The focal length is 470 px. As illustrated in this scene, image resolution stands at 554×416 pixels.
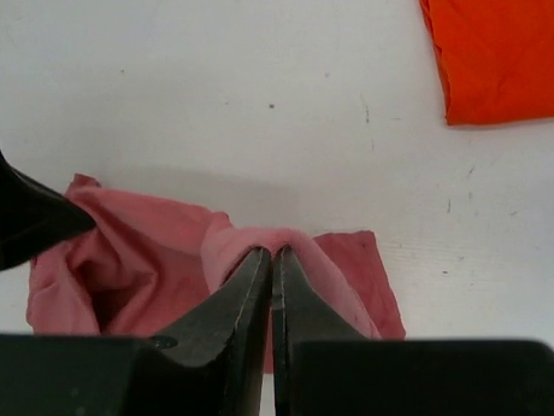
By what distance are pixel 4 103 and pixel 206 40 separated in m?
0.293

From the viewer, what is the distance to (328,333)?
0.082m

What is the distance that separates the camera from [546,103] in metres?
0.460

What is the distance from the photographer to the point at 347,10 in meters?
0.558

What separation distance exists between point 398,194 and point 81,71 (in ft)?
1.441

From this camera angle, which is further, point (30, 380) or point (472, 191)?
point (472, 191)

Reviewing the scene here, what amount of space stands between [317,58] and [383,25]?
0.085 metres

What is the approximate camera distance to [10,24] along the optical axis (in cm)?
67.0

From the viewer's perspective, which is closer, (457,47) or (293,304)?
(293,304)

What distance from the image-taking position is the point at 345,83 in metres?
0.539

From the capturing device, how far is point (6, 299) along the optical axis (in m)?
0.582

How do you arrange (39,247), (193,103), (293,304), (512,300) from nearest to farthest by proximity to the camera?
1. (293,304)
2. (39,247)
3. (512,300)
4. (193,103)

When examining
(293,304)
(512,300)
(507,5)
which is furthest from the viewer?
(507,5)

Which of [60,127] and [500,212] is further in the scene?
[60,127]

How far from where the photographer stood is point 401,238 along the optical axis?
0.491 metres

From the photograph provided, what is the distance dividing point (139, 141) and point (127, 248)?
21.8cm

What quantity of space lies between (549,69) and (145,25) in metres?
0.484

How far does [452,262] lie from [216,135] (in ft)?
0.987

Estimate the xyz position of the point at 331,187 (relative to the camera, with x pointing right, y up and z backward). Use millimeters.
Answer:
(61, 23, -519)

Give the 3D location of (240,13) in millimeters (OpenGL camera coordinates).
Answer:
(-46, 243, -590)

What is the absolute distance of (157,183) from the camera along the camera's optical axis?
1.862ft

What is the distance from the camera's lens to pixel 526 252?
460 mm

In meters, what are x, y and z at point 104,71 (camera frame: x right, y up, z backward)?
(-0.224, 0.177, -0.618)
